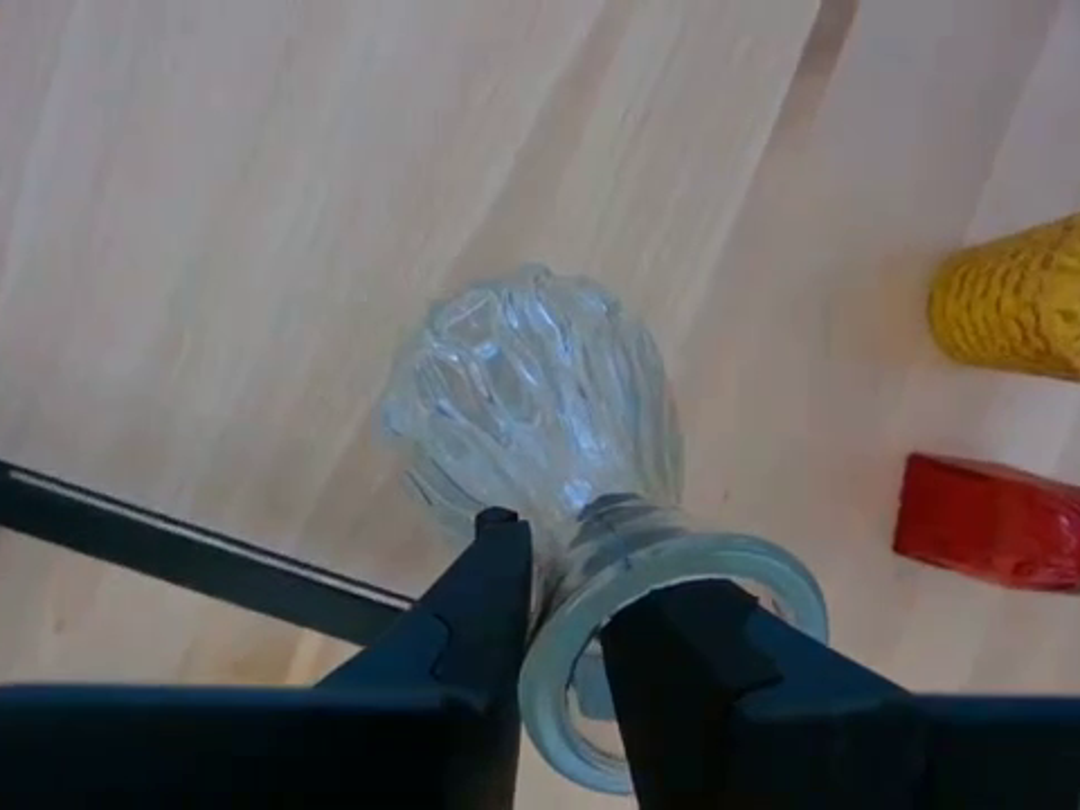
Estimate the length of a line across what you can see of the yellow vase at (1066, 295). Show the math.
Physical size ≈ 6.3 cm
Endpoints: (1066, 219), (1066, 379)
Size in the image = 379 − 219 = 160 px
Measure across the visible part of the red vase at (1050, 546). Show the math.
Physical size ≈ 4.5 cm
Endpoints: (1039, 590), (1066, 485)
Size in the image = √((1066 − 1039)² + (590 − 485)²) = 108 px
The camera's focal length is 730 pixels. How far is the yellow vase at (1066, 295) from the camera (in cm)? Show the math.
Distance = focal length × physical size ÷ size in the image = 730 × 6.3 ÷ 160 = 28.7 cm
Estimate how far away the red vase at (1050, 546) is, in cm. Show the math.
Distance = focal length × physical size ÷ size in the image = 730 × 4.5 ÷ 108 = 30.4 cm
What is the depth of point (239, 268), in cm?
18.2
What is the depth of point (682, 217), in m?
0.192
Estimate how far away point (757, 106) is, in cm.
19.1
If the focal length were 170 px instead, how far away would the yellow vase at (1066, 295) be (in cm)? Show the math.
Distance = focal length × physical size ÷ size in the image = 170 × 6.3 ÷ 160 = 6.7 cm
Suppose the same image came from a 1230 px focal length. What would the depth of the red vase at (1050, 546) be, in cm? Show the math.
Distance = focal length × physical size ÷ size in the image = 1230 × 4.5 ÷ 108 = 51.2 cm
